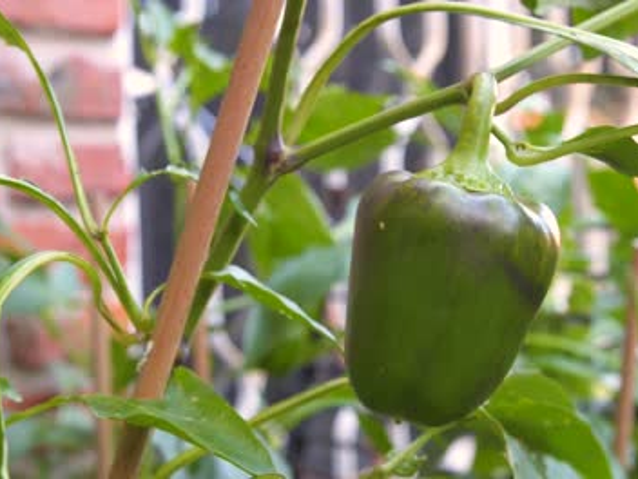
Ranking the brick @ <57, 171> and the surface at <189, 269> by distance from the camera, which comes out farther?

The brick @ <57, 171>, by depth.

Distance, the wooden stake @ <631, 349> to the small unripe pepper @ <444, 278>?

It's about 42.0 cm.

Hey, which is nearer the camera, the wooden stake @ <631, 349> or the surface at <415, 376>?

The surface at <415, 376> is in front.

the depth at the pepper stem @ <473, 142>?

The depth is 52.4 cm.

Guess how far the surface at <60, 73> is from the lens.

Maybe 128.5 cm.

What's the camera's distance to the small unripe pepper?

Its depth is about 49.7 cm.

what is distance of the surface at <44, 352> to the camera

I'd estimate 131.4 cm.

